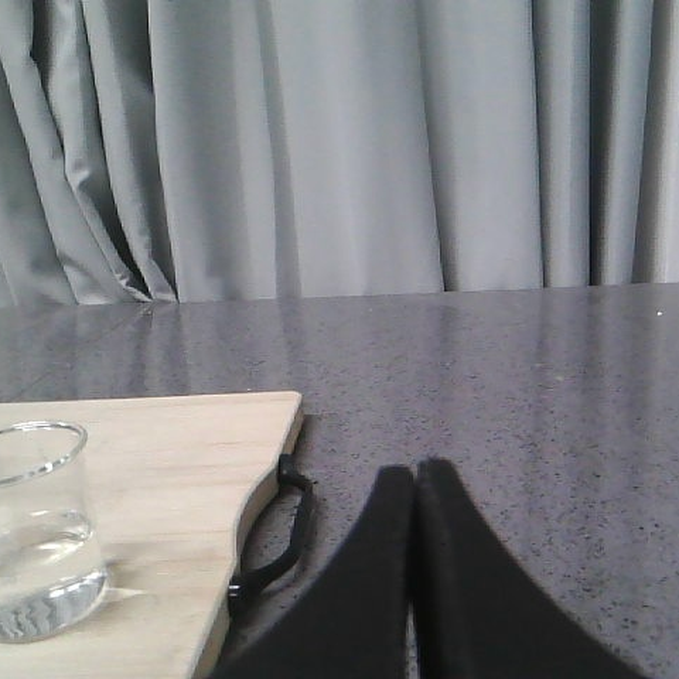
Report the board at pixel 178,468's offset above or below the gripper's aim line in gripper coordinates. You'd move 5 inches down.
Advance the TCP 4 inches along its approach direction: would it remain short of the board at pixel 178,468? Yes.
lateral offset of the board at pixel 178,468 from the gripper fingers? I'd say 5 inches to the left.
